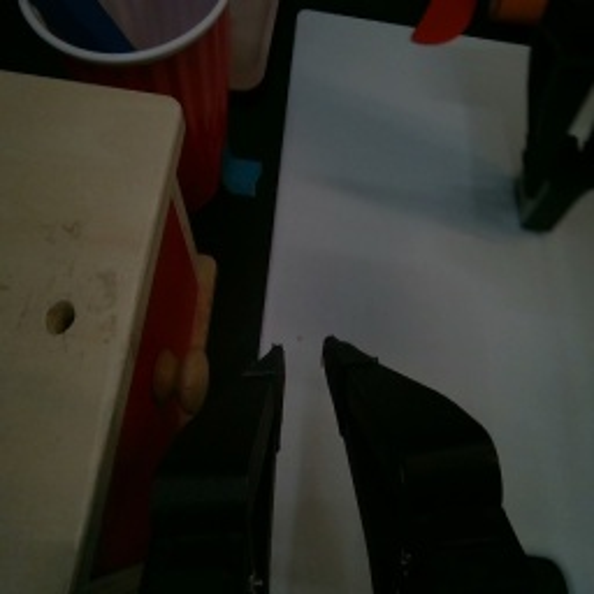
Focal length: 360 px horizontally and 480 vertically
Seen from the camera, the point at (500, 26) lies at a depth of 33.2 centimetres.
The depth of the point at (114, 548) is 12.4 centimetres.
Between the point at (212, 191) and the point at (451, 107), the nearer to the camera turns out to be the point at (212, 191).
Relative to the camera, the point at (363, 261) sits at a depth of 23.9 centimetres.
